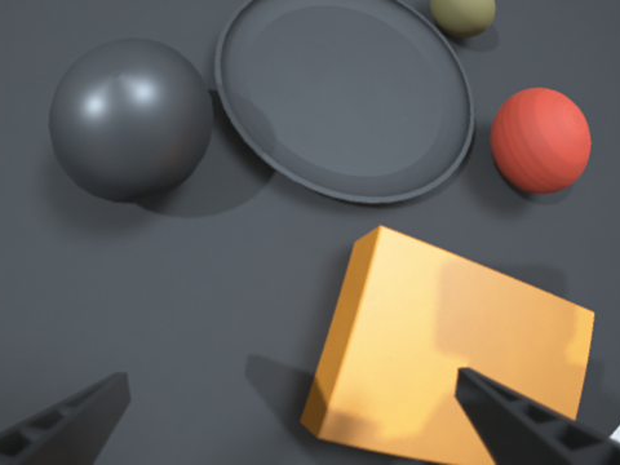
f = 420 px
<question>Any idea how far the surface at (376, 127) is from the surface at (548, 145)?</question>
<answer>Approximately 8.9 centimeters.</answer>
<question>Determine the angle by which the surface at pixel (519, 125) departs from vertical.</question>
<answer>Approximately 25 degrees.</answer>
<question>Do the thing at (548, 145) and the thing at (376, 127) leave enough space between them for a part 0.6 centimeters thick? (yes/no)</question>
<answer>Yes.</answer>
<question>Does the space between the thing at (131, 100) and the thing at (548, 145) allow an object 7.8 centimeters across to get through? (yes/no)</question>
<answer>Yes.</answer>
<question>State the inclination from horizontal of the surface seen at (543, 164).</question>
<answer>Approximately 65 degrees.</answer>
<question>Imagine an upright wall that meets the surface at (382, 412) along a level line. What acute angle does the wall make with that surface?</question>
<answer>Approximately 90 degrees.</answer>
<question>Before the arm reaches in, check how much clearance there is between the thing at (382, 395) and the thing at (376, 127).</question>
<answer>Approximately 1.6 centimeters.</answer>
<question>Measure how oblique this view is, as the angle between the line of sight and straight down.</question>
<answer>Approximately 19 degrees.</answer>
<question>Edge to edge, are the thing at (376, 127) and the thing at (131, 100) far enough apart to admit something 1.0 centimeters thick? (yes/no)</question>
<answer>Yes.</answer>
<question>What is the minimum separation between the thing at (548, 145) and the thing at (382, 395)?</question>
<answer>Approximately 5.4 centimeters.</answer>
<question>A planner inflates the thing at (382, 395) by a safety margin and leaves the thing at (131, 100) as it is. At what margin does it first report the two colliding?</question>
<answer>Approximately 7.5 centimeters.</answer>
